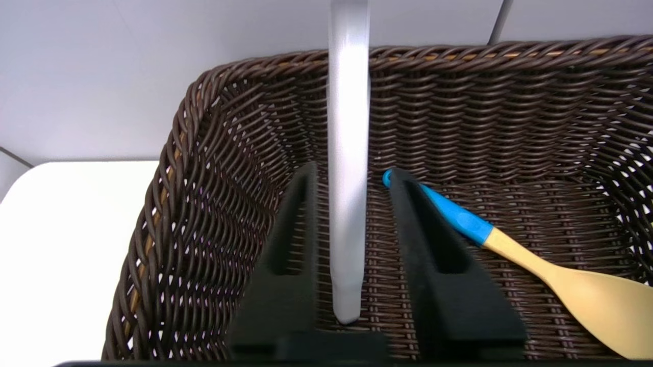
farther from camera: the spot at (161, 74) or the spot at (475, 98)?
the spot at (161, 74)
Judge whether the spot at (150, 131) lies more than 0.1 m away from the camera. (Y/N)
Y
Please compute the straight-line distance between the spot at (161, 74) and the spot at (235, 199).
approximately 0.098 m
